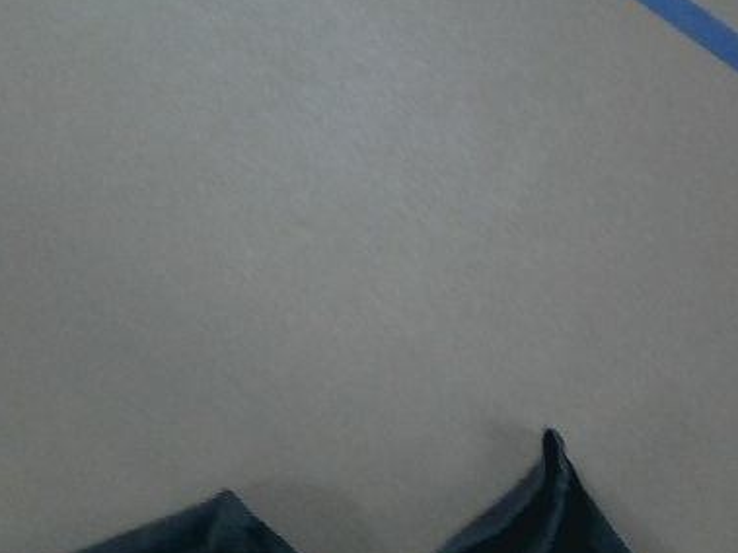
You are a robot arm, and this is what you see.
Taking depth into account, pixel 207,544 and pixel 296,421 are 4.3 cm apart.
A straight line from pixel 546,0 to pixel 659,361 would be 12.2 cm long.
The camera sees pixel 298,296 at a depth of 28.3 cm.
